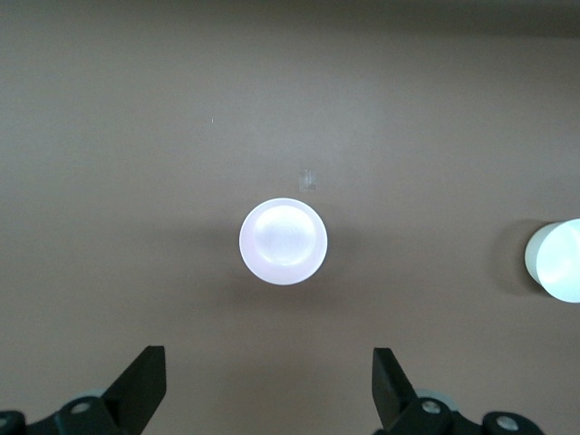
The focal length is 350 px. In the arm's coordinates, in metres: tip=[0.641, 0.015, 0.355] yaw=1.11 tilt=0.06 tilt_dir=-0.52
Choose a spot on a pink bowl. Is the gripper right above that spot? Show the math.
Pink bowl: at (282, 242)
Going straight down, the gripper lands at: (286, 228)
Error right in the picture ≈ -0.007 m
Error up in the picture ≈ -0.021 m
Picture right, in the arm's axes = (cos(yaw), sin(yaw)) = (cos(1.11), sin(1.11)) = (0.445, 0.896)
Picture up, in the arm's axes = (-sin(yaw), cos(yaw)) = (-0.896, 0.445)
Move = error right * picture right + error up * picture up = -0.007 * (0.445, 0.896) + (-0.021) * (-0.896, 0.445) = (0.016, -0.016) m
Goal = tip + move = (0.641, 0.015) + (0.016, -0.016) = (0.657, -0.001) m
Distance to move = sqrt(0.016^2 + (-0.016)^2) = 0.023 m
Lined up (within 0.02 m)? 0.023 >= 0.02, so no
